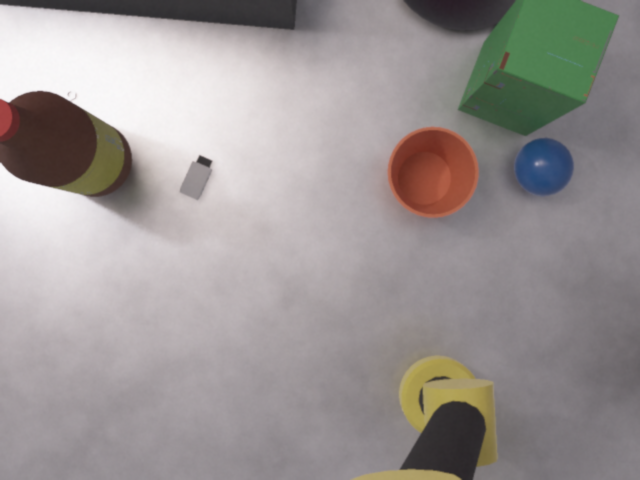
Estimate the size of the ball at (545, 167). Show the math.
Physical size ≈ 5.5 cm
Endpoints: (514, 167), (573, 167)
Size in the image = 573 - 514 = 59 px
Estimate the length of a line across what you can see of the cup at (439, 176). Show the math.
Physical size ≈ 8.3 cm
Endpoints: (395, 147), (470, 197)
Size in the image = sqrt((470 - 395)^2 + (197 - 147)^2) = 90 px
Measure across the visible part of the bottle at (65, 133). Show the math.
Physical size ≈ 7.3 cm
Endpoints: (53, 188), (72, 102)
Size in the image = sqrt((72 - 53)^2 + (188 - 102)^2) = 88 px
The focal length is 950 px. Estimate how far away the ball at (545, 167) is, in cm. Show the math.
Distance from the camera = focal length * physical size / size in the image = 950 * 5.5 / 59 = 88.6 cm
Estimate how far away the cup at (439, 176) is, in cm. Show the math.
Distance from the camera = focal length * physical size / size in the image = 950 * 8.3 / 90 = 87.6 cm
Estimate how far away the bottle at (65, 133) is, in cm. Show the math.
Distance from the camera = focal length * physical size / size in the image = 950 * 7.3 / 88 = 78.8 cm
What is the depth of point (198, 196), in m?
0.944
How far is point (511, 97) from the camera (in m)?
0.812
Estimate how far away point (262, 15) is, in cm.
90.5
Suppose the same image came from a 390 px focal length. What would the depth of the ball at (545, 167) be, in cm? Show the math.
Distance from the camera = focal length * physical size / size in the image = 390 * 5.5 / 59 = 36.4 cm
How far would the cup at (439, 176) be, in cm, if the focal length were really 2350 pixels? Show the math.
Distance from the camera = focal length * physical size / size in the image = 2350 * 8.3 / 90 = 216.7 cm
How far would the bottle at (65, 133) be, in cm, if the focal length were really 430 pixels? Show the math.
Distance from the camera = focal length * physical size / size in the image = 430 * 7.3 / 88 = 35.7 cm
